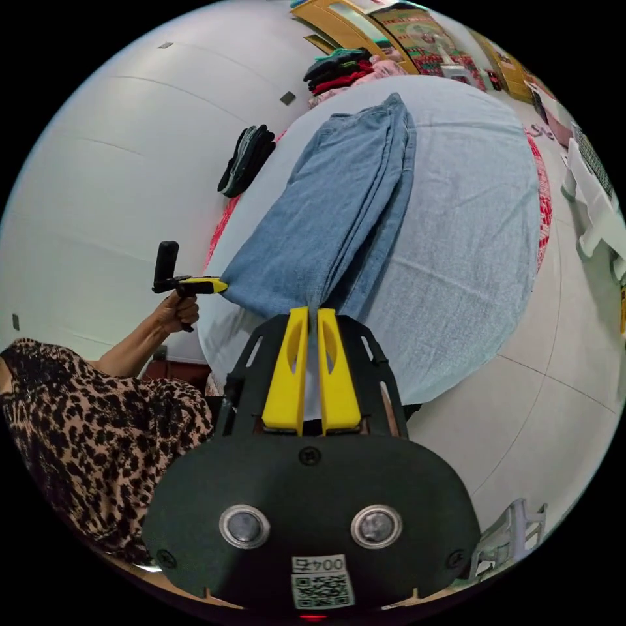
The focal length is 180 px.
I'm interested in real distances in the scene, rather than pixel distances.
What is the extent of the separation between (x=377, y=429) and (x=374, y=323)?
0.16 meters

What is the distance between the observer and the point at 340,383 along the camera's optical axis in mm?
73

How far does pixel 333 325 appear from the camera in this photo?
104 mm

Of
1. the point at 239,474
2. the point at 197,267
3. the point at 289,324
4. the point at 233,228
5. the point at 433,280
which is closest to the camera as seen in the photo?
the point at 239,474

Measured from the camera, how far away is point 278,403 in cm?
6.5

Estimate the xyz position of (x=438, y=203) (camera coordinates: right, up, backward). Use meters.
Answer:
(0.157, 0.146, -0.171)

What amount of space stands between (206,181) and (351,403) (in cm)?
124.0

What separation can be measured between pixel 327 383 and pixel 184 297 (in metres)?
0.37

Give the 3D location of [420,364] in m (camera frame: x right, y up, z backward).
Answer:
(0.108, -0.047, -0.164)

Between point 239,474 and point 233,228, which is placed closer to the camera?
point 239,474

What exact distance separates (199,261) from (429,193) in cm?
110.8

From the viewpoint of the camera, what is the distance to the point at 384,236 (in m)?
0.21

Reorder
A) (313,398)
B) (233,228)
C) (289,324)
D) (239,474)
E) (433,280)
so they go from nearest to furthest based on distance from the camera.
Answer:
1. (239,474)
2. (289,324)
3. (433,280)
4. (313,398)
5. (233,228)

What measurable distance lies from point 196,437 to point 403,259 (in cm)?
38.5

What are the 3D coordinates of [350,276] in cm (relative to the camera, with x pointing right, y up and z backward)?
(4.4, 5.3, -21.7)

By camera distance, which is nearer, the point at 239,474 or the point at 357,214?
the point at 239,474

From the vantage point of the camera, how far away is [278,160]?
1.768ft

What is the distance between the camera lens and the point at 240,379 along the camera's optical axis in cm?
7.4

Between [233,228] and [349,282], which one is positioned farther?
[233,228]

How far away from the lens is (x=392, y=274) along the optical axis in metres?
0.20

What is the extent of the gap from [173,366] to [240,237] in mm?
895

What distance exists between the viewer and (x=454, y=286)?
0.15 meters

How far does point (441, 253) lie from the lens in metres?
0.17
